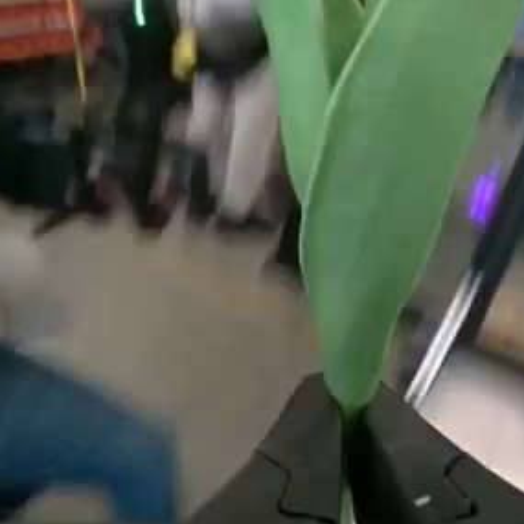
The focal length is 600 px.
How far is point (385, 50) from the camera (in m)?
0.079
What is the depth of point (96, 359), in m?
1.639
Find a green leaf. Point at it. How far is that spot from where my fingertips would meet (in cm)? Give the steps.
Where the fingertips would meet: pixel (345, 405), depth ~ 10.9 cm
Green leaf: pixel (436, 39), depth ~ 7.9 cm
Forward = object depth - fingertip depth = 7.9 - 10.9 = -3.0 cm
Right of the fingertips ~ 0.9 cm
Down from the fingertips ~ -5.4 cm
Straight-line distance = sqrt(forward**2 + right**2 + down**2) = sqrt((-3.0)**2 + 0.9**2 + (-5.4)**2) = 6.2 cm
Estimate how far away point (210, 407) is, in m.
1.559
